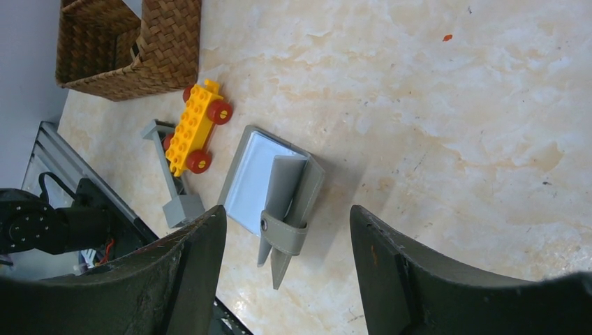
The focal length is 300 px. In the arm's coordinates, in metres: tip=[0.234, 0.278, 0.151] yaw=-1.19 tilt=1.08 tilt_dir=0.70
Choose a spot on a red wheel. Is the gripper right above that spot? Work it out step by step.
Red wheel: at (218, 108)
Going straight down, the gripper lands at: (368, 209)
Offset right in the image ≈ -0.154 m
Offset up in the image ≈ 0.109 m
Image right, in the arm's axes = (cos(yaw), sin(yaw)) = (cos(-1.19), sin(-1.19)) = (0.372, -0.928)
Image up, in the arm's axes = (-sin(yaw), cos(yaw)) = (0.928, 0.372)
Move = offset right * image right + offset up * image up = -0.154 * (0.372, -0.928) + 0.109 * (0.928, 0.372) = (0.044, 0.183) m
New position = tip + move = (0.234, 0.278) + (0.044, 0.183) = (0.278, 0.461) m
Length of the move = sqrt(0.044^2 + 0.183^2) = 0.188 m
Lined up (within 0.02 m)? 0.188 >= 0.02, so no
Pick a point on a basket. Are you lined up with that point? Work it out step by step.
Basket: at (105, 17)
Going straight down, the gripper lands at: (368, 209)
Offset right in the image ≈ -0.353 m
Offset up in the image ≈ 0.267 m
Image right, in the arm's axes = (cos(yaw), sin(yaw)) = (cos(-1.19), sin(-1.19)) = (0.372, -0.928)
Image up, in the arm's axes = (-sin(yaw), cos(yaw)) = (0.928, 0.372)
Move = offset right * image right + offset up * image up = -0.353 * (0.372, -0.928) + 0.267 * (0.928, 0.372) = (0.116, 0.427) m
New position = tip + move = (0.234, 0.278) + (0.116, 0.427) = (0.350, 0.705) m
Length of the move = sqrt(0.116^2 + 0.427^2) = 0.442 m
Lined up (within 0.02 m)? 0.442 >= 0.02, so no
